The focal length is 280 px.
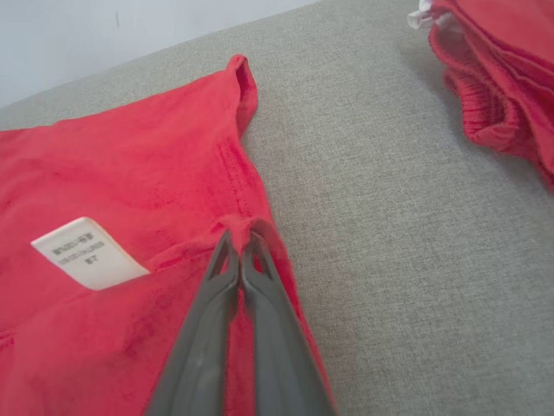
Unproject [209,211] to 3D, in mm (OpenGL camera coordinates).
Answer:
(-40, -2, -167)

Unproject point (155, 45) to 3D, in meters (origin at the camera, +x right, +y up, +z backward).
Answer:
(-0.196, 0.261, -0.458)

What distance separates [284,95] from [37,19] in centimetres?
44.8

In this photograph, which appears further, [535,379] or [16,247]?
[16,247]

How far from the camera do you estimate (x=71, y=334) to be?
126mm

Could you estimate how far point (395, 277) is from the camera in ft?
0.450

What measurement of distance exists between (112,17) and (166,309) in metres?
0.481

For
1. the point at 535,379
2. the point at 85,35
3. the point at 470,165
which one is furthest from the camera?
the point at 85,35

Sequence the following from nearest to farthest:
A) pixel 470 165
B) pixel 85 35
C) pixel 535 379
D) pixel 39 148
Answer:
pixel 535 379 → pixel 470 165 → pixel 39 148 → pixel 85 35

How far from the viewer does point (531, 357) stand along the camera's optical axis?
116mm

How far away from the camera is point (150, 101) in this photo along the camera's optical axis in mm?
234

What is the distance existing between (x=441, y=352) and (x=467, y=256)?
0.152 ft

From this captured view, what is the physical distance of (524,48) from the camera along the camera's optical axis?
13.7 cm

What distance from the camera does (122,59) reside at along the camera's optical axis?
1.521 ft

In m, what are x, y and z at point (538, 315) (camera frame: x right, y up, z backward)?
(0.112, -0.046, -0.123)

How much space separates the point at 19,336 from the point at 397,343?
0.630 ft

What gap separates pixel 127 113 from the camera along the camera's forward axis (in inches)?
9.17

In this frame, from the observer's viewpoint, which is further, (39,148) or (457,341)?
(39,148)

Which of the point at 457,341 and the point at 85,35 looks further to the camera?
the point at 85,35

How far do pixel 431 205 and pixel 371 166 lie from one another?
0.039 m

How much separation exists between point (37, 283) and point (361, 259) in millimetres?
190

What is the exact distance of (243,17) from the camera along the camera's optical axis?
450mm

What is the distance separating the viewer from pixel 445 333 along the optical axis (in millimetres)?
123
